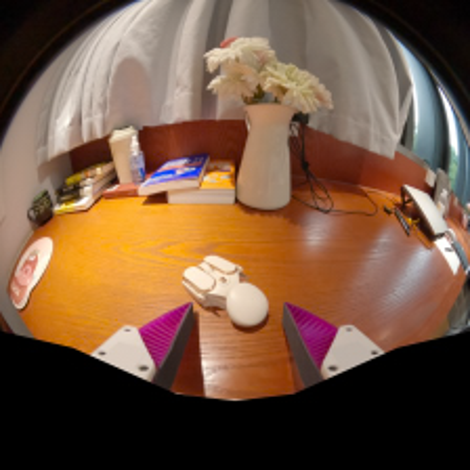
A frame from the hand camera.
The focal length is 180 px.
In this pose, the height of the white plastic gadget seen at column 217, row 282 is 0.034 metres.
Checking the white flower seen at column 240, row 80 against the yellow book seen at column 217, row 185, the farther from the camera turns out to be the yellow book.
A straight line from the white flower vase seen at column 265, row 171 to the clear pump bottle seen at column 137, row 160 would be 0.318 metres long.
